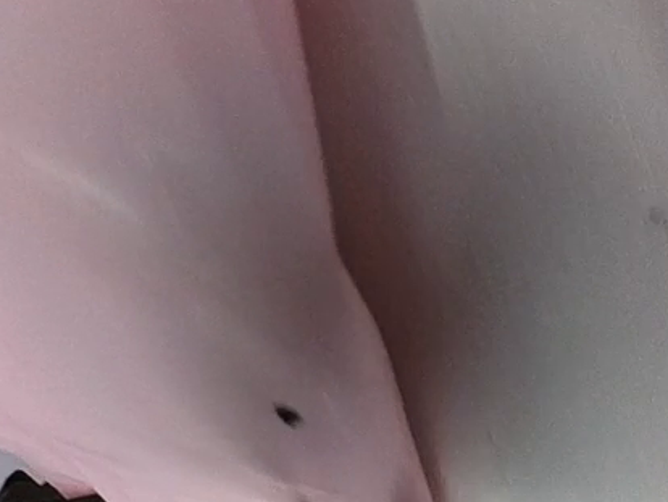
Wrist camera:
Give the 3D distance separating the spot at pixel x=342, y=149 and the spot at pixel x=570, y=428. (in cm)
4.4

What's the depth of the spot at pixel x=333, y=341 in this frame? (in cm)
8.4

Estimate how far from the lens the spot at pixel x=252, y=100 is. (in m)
0.072

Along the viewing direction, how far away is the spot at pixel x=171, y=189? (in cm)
8.9

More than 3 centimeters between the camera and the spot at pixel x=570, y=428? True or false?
True

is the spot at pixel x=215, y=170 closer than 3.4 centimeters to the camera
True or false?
False

